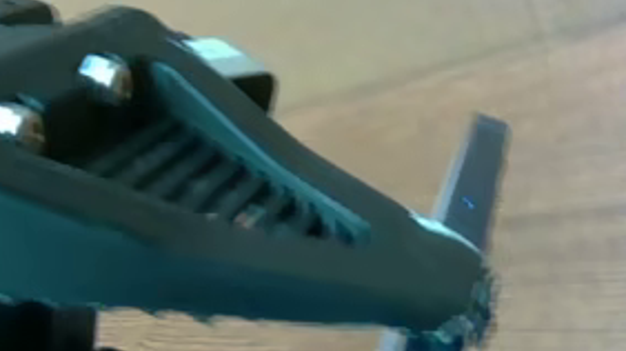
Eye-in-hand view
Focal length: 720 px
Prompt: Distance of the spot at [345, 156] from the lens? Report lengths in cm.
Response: 51.5

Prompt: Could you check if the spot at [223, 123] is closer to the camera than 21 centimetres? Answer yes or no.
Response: yes

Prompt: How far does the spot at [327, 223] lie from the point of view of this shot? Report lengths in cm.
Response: 9.5

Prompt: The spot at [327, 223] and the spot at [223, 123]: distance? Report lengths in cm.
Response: 2.1

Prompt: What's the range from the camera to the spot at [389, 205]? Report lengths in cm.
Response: 9.7

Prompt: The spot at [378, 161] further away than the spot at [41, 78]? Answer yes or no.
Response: yes

